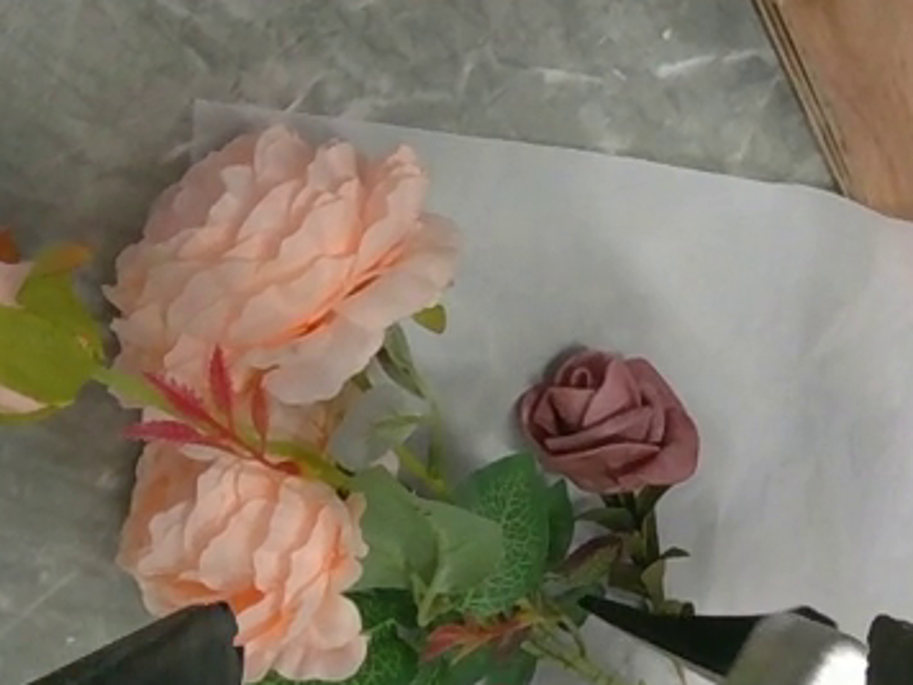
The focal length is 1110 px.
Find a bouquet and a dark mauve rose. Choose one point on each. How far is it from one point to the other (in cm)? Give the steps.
Bouquet: pixel (401, 575), depth ≈ 26.5 cm
Dark mauve rose: pixel (606, 422), depth ≈ 31.9 cm
Gap across the image ≈ 6.4 cm
Depth gap = 31.9 - 26.5 = 5.4 cm
Total distance = √(gap across the image² + depth gap²) = √(6.4² + 5.4²) = 8.4 cm
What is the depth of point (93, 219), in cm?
22.6
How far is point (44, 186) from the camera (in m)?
0.217
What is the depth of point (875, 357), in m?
0.439
